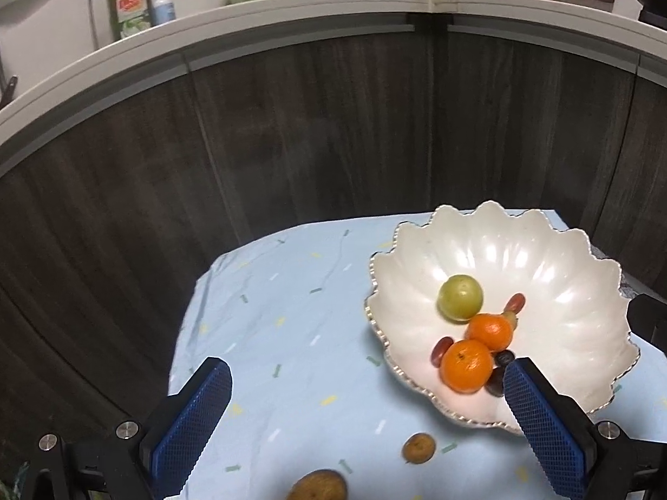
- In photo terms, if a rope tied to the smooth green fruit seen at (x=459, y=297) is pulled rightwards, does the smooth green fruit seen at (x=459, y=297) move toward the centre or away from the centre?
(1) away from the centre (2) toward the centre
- 1
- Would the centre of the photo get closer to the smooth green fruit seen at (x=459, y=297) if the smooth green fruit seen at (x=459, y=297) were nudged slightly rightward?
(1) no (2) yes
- 1
